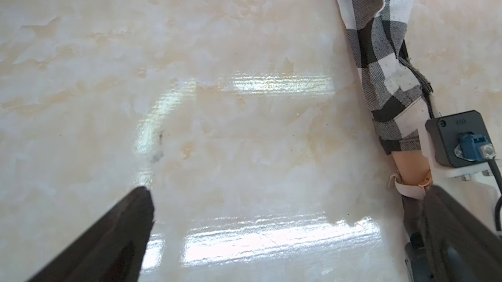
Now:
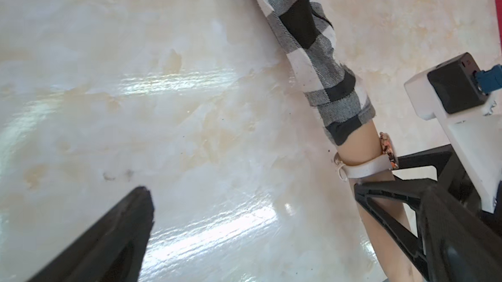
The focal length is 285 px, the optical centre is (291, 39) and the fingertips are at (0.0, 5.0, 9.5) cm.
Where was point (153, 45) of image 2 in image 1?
[271, 53]
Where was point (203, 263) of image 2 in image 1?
[307, 253]
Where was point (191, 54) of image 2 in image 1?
[302, 62]
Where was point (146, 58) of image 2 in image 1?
[265, 64]
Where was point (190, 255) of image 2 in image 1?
[296, 243]
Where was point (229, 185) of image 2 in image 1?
[332, 187]
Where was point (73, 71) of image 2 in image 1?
[214, 72]
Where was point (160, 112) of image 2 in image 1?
[275, 111]
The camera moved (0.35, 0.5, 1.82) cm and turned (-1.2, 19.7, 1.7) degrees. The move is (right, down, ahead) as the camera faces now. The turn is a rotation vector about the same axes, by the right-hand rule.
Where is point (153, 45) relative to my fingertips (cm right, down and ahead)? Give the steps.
In image 1: (271, 53)
Lens distortion: small
Corrected for the turn = (271, 53) rotated by (1.2, -19.7, -1.7) degrees = (166, 50)
Disparity in x = 166 - 153 = 13 px
Pixels from centre = 166 - 291 = -125 px
Depth = (focal length * move right - pixels from centre * move ahead) / disparity = (285 * 0.35 - (-125) * 1.82) / 13 = (99.75 - (-227.5)) / 13 = 327.25 / 13 = 25.2 cm
Right of the camera = (x - centre x) * depth / focal length = (153 - 291) * 25.2 / 285 = -12.2 cm
Down from the camera = (y - centre y) * depth / focal length = (45 - 39) * 25.2 / 285 = 0.5 cm
From the fingertips = (right, down, depth) - fingertips = (-12.2, 0.5, 25.2) - (0.0, 5.0, 9.5) = (-12.2, -4.5, 15.7) cm
Would the fingertips close on that exact spot? no
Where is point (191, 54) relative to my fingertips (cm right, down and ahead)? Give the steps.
In image 1: (302, 62)
Lens distortion: small, but non-square pixels can throw off triangulation
Estimated depth ~ 26.0 cm
Right of the camera = (x - centre x) * depth / focal length = (191 - 291) * 26.0 / 285 = -9.1 cm
Down from the camera = (y - centre y) * depth / focal length = (54 - 39) * 26.0 / 285 = 1.4 cm
From the fingertips = (right, down, depth) - fingertips = (-9.1, 1.4, 26.0) - (0.0, 5.0, 9.5) = (-9.1, -3.6, 16.5) cm
Would the fingertips close on that exact spot? no
